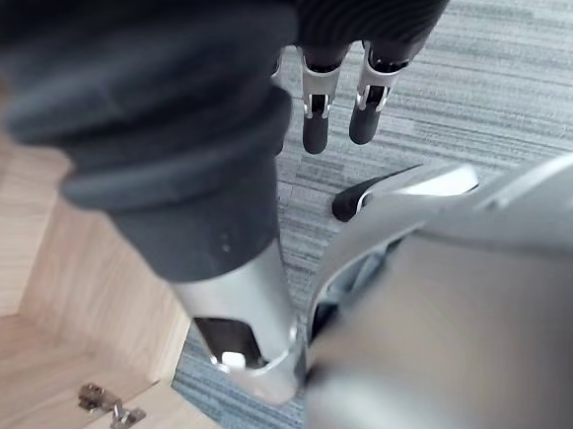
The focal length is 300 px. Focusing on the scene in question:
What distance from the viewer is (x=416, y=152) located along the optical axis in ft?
1.878

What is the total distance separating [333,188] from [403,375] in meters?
0.546

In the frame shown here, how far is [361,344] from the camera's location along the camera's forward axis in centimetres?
7.1

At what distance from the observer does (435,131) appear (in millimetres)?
570

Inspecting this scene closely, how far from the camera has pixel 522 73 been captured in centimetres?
55.1

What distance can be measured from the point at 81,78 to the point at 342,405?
7.7cm

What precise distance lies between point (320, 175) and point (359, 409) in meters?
0.559

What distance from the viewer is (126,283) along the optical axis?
572 mm

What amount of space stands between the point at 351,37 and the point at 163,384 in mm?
646

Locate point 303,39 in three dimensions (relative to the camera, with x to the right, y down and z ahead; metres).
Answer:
(0.004, -0.040, 0.069)

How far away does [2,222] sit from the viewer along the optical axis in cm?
54.3

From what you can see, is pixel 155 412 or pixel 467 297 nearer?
pixel 467 297

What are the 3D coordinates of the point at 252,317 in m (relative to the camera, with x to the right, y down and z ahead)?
(-0.007, 0.022, 0.064)

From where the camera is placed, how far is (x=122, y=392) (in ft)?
1.595

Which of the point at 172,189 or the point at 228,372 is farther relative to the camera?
the point at 228,372

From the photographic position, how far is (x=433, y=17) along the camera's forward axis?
7.7cm

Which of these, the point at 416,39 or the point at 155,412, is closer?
the point at 416,39
